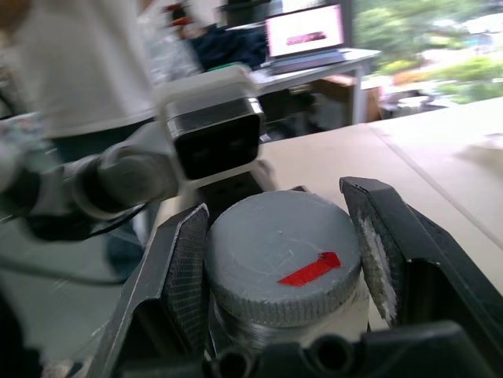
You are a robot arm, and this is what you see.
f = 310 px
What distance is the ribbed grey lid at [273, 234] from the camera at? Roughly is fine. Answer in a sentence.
The camera is separated from the ribbed grey lid at [273, 234] by 4 inches.

